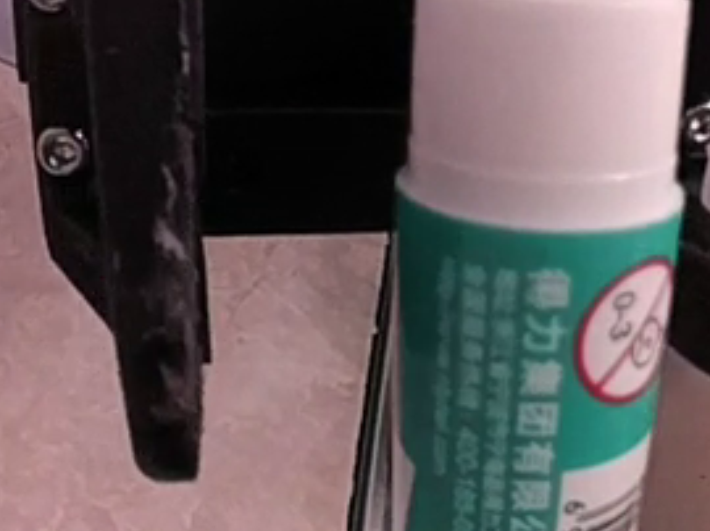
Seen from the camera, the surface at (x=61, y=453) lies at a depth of 44.4 cm.
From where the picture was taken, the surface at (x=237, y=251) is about 62.1 cm away.
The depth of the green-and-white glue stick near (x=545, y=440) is 5.8 cm.
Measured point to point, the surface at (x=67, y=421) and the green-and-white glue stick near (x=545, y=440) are 43.7 cm apart.
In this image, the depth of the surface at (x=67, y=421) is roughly 45.9 cm.
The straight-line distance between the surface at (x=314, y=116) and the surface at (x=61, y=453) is 36.8 cm.
